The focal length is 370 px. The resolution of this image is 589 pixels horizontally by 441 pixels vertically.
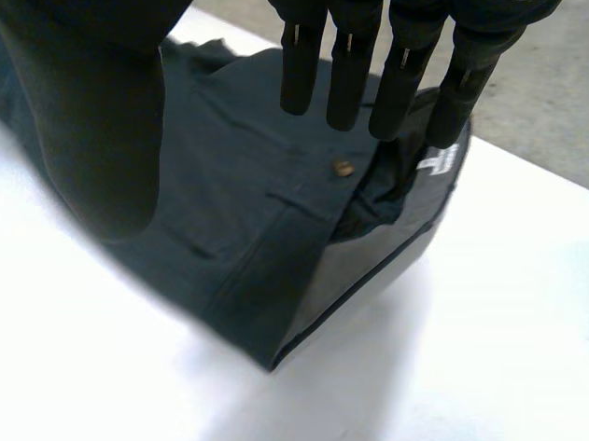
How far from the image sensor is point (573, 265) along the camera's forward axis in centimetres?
33.5

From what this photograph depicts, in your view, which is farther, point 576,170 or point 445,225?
point 576,170

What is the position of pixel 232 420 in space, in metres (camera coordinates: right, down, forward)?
(-0.026, 0.086, 0.157)

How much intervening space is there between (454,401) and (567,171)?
501mm

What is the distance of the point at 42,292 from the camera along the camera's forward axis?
0.180 m

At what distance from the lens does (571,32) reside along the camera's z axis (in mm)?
481

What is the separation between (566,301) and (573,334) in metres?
0.038

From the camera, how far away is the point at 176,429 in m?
0.148

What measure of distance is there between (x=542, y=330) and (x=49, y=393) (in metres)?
0.291

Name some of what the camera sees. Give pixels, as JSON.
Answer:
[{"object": "shorts", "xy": [239, 202]}]

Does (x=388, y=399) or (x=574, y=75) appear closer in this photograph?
(x=388, y=399)

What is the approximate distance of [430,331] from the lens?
22.5cm

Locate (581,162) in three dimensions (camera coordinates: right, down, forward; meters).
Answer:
(0.412, -0.083, 0.526)

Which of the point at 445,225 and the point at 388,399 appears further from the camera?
the point at 445,225

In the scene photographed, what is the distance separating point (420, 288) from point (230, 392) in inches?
5.87

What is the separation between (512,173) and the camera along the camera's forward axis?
49.6cm

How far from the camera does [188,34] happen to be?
0.632 metres

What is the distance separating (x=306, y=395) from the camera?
0.174m
